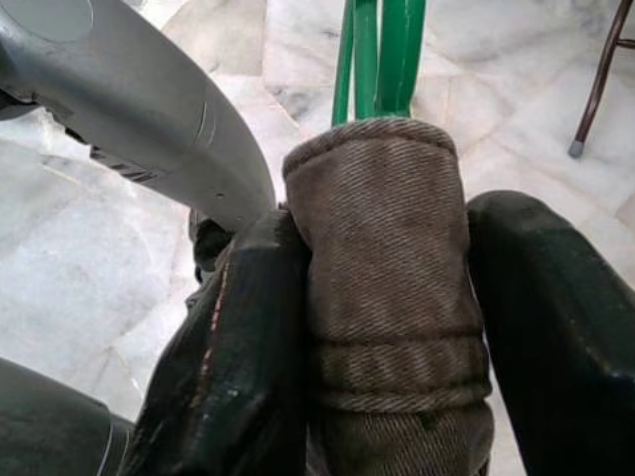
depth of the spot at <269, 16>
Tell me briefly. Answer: Looks like 1.208 m.
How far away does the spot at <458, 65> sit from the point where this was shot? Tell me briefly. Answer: 1.117 m.
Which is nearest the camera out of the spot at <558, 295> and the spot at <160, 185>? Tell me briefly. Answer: That's the spot at <558, 295>.
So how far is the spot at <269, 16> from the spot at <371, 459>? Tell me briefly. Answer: Roughly 1.257 m.
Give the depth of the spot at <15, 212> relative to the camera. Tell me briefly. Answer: The spot at <15, 212> sits about 1.047 m away.
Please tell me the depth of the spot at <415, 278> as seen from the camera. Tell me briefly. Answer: Roughly 0.069 m.
